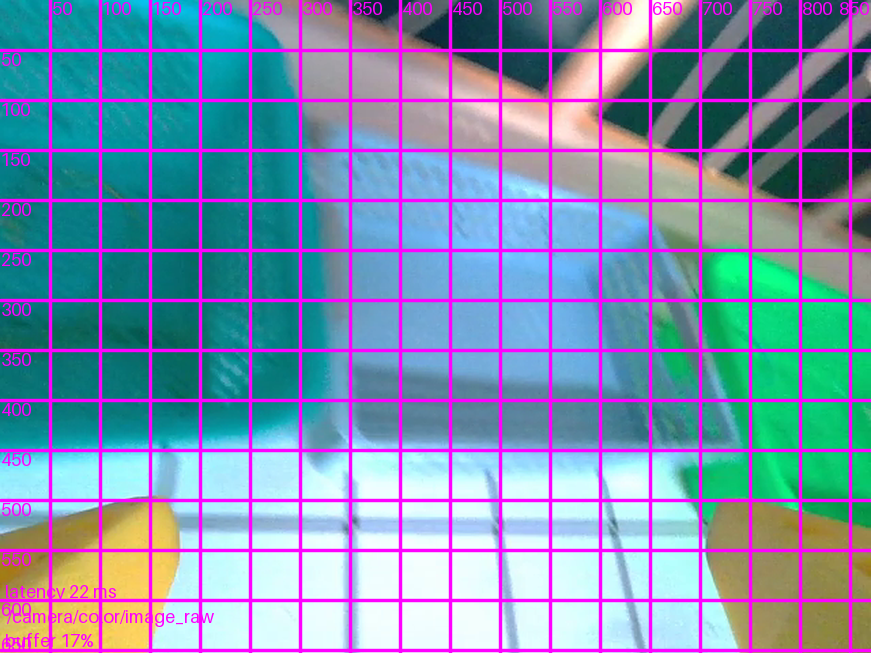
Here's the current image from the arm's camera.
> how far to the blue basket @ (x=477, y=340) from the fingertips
12.7 inches
